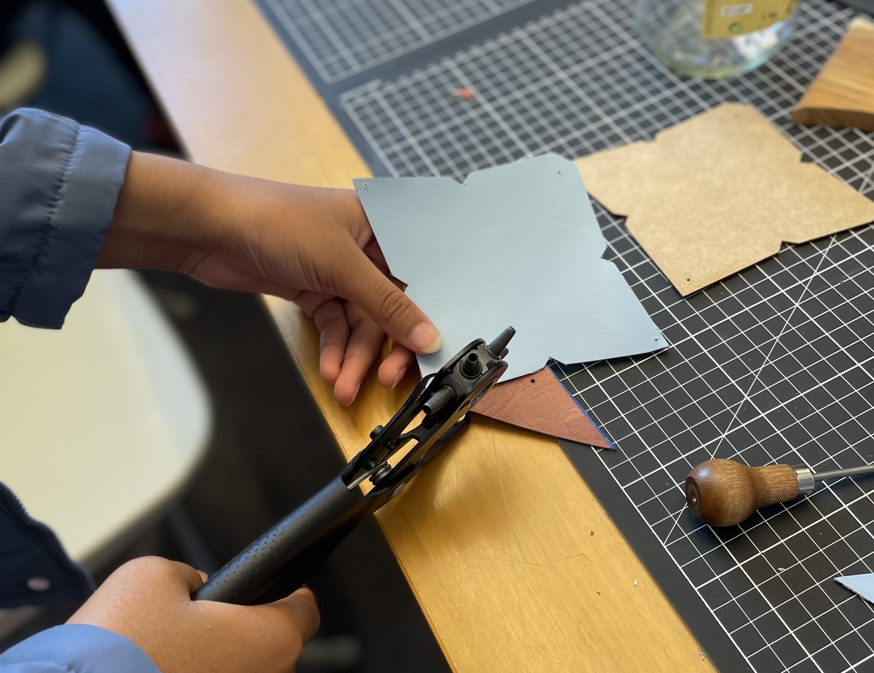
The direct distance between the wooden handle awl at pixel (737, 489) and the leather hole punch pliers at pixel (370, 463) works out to 0.169 metres.
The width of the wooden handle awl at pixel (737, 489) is 0.028 metres.
